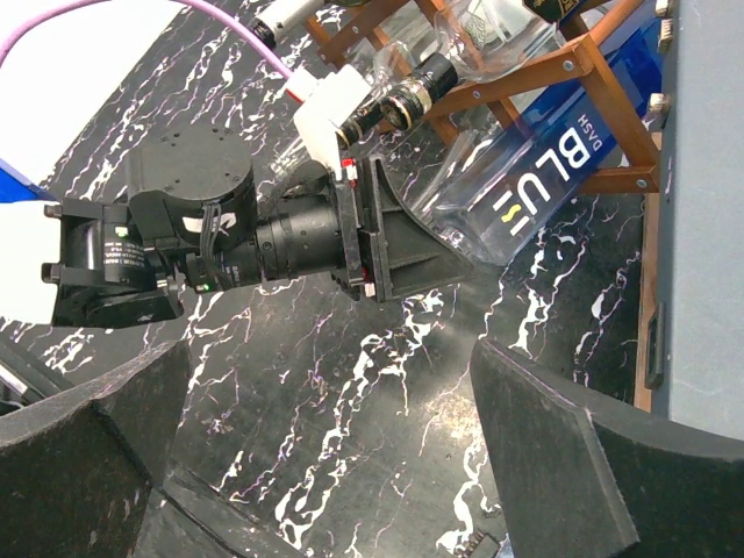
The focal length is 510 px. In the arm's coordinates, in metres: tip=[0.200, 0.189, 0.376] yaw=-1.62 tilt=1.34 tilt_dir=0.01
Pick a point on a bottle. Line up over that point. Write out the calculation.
Bottle: at (493, 31)
Where the gripper would land: (427, 474)
Error right in the image ~ 0.093 m
Error up in the image ~ 0.276 m
Image right, in the arm's axes = (cos(yaw), sin(yaw)) = (cos(-1.62), sin(-1.62)) = (-0.049, -0.999)
Image up, in the arm's axes = (-sin(yaw), cos(yaw)) = (0.999, -0.049)
Move = error right * image right + error up * image up = 0.093 * (-0.049, -0.999) + 0.276 * (0.999, -0.049) = (0.271, -0.106) m
New position = tip + move = (0.200, 0.189) + (0.271, -0.106) = (0.471, 0.083) m
Distance to move = sqrt(0.271**2 + (-0.106)**2) = 0.291 m
Lined up already (within 0.02 m)? 0.291 >= 0.02, so no
